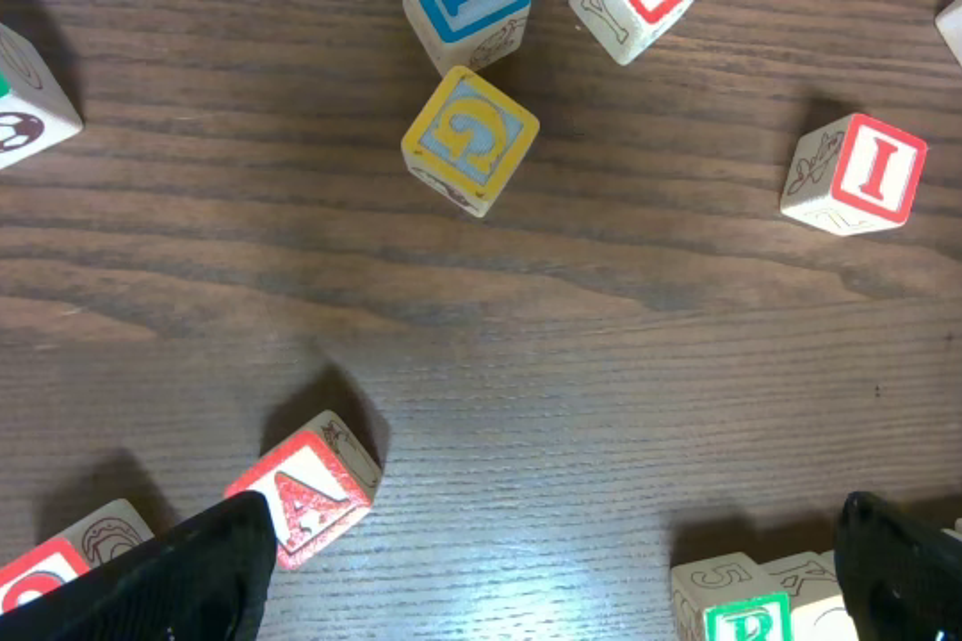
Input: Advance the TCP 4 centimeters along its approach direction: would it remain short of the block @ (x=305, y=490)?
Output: yes
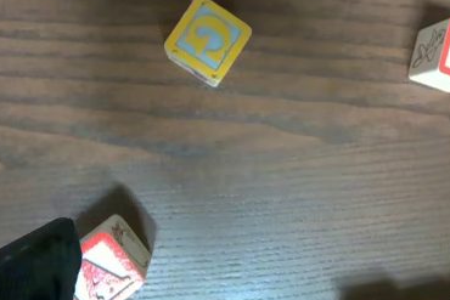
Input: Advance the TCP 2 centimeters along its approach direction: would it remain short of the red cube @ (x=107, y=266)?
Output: yes
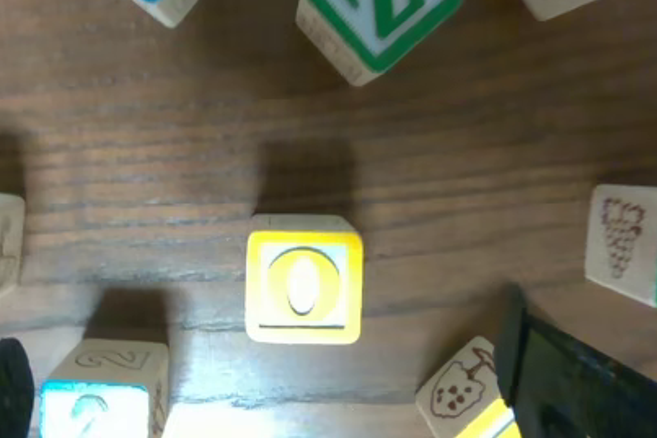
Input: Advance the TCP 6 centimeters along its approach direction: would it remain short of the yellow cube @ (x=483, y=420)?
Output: no
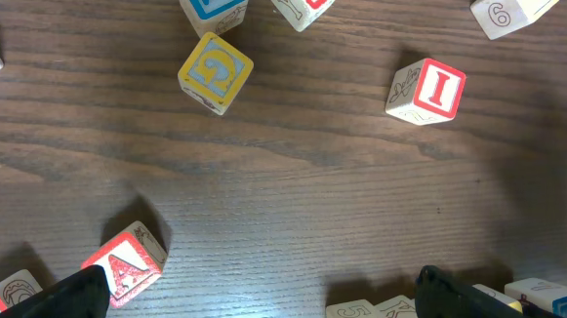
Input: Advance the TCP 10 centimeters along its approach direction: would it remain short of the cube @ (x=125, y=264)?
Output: no
